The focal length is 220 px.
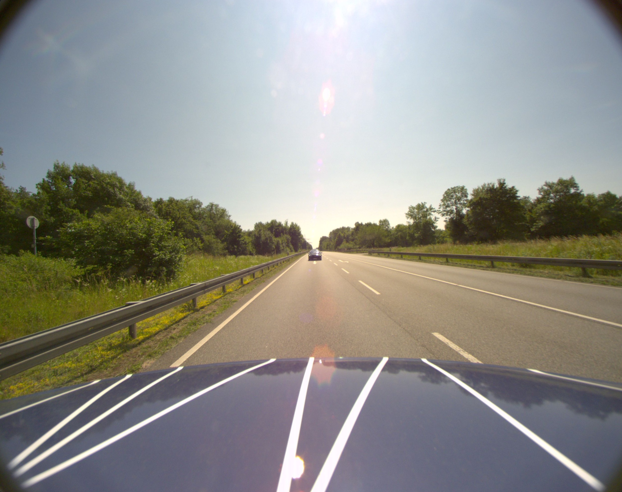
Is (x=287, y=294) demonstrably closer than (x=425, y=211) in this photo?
Yes

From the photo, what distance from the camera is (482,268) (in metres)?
12.6

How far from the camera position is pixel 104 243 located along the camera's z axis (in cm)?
762

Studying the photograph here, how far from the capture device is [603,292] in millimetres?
6577

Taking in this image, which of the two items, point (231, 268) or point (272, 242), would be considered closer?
point (231, 268)

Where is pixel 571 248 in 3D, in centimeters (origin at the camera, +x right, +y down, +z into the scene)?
(1442, -3, 1213)

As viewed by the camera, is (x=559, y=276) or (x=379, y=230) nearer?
(x=559, y=276)

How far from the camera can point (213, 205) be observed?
2175 inches

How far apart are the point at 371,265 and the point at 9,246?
28.2 meters

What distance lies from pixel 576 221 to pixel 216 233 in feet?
234

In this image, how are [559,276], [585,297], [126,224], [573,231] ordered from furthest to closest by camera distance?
1. [573,231]
2. [559,276]
3. [126,224]
4. [585,297]

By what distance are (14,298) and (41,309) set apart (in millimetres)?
626

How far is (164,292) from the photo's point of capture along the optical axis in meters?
7.39

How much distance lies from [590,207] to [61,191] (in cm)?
7867

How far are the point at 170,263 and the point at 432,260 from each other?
2081 centimetres

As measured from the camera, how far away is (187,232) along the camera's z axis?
36683 millimetres

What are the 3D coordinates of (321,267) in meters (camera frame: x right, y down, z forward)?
(0.72, 1.54, 17.21)

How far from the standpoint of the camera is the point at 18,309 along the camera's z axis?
5.03m

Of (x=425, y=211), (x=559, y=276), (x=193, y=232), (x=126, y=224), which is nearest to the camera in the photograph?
(x=126, y=224)

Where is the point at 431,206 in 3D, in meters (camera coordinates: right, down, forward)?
(33.78, -11.75, 61.97)

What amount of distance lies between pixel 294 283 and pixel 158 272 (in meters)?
5.40

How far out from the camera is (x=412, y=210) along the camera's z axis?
64.7 metres

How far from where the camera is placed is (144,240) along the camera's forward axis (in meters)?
8.27
